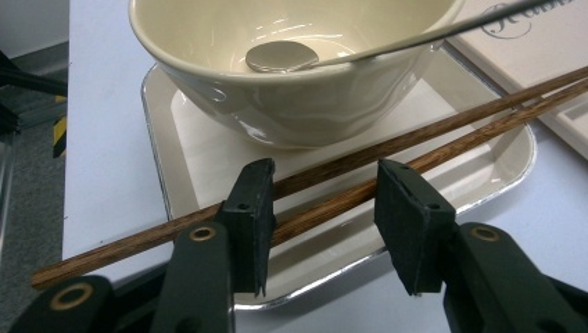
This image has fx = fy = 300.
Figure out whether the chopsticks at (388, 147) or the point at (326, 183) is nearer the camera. chopsticks at (388, 147)
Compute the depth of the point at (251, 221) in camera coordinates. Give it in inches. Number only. 2.8
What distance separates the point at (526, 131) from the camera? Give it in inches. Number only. 4.7
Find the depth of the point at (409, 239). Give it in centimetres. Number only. 7.5
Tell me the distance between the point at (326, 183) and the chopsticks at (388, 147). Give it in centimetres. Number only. 3.5
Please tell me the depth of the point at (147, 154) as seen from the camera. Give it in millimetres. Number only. 159
